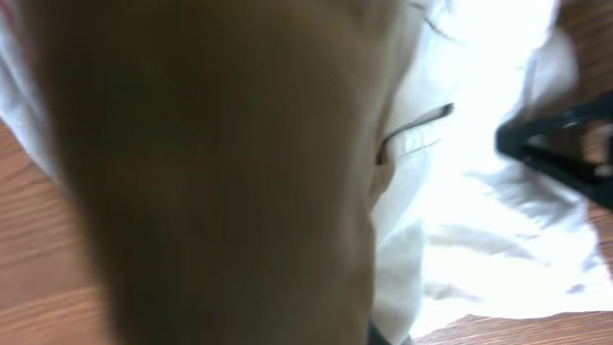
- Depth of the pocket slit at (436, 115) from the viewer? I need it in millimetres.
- 221 mm.
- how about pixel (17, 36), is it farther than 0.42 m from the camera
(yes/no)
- No.
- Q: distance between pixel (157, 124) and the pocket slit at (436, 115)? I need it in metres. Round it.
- 0.20 m.
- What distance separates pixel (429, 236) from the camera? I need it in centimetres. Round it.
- 24 cm.
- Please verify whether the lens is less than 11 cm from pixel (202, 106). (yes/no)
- No.
